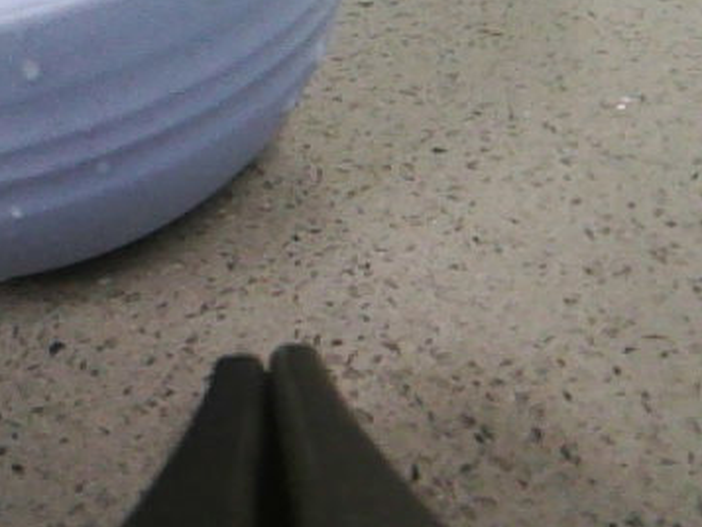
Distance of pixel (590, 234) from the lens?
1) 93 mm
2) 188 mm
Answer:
2
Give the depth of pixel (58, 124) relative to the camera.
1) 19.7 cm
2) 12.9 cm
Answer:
2
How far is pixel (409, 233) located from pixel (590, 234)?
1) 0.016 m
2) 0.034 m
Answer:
2
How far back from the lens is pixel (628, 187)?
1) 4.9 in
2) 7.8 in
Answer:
2
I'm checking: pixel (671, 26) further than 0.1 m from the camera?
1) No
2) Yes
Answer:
2
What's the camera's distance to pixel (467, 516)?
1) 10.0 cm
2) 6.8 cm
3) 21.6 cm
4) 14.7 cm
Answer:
4
